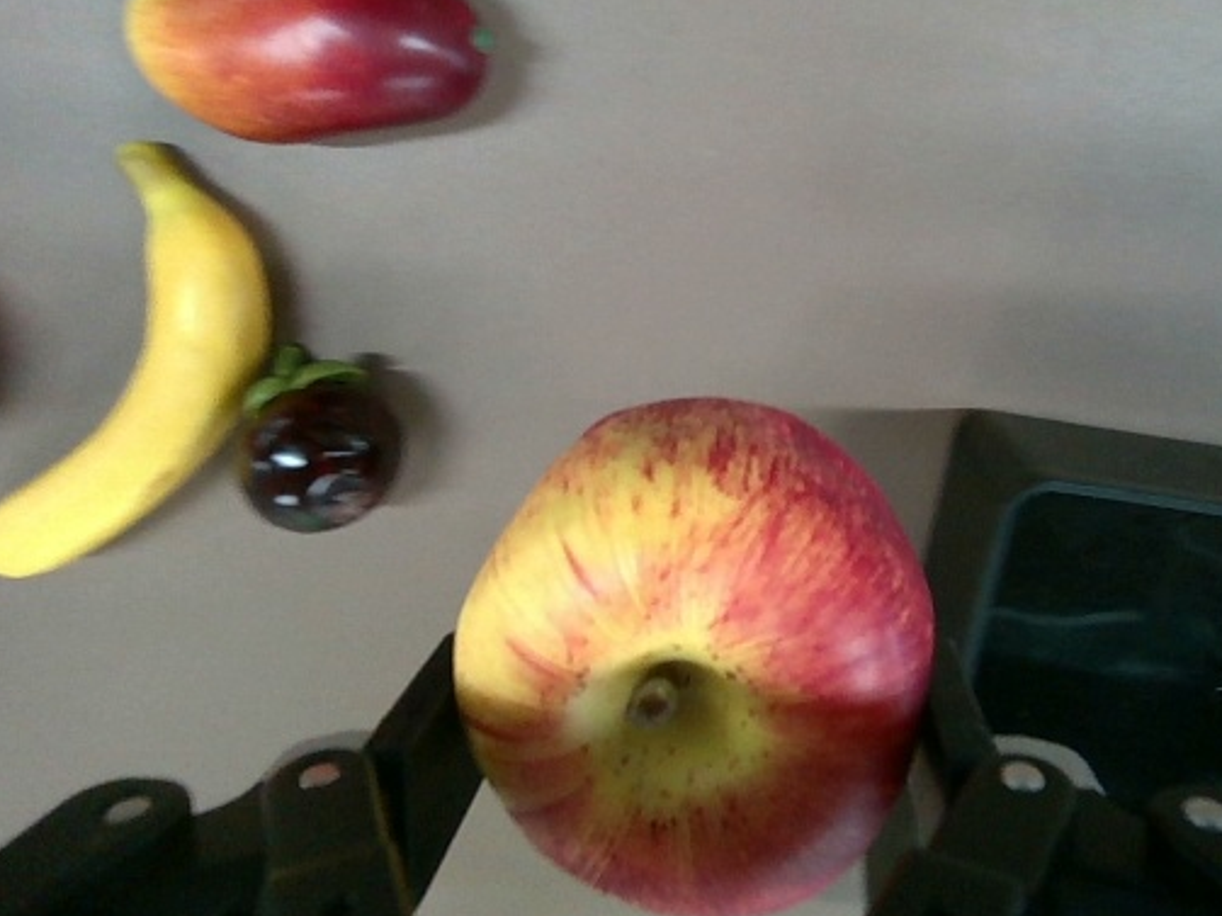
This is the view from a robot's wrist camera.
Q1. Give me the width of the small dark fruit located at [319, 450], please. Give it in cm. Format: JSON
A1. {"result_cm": 5.8}

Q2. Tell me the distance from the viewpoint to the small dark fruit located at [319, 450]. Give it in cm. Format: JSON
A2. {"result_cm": 34.7}

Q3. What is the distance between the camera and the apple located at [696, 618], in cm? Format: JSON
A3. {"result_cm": 11.9}

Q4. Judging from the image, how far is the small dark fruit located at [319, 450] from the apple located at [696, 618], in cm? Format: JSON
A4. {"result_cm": 27.5}

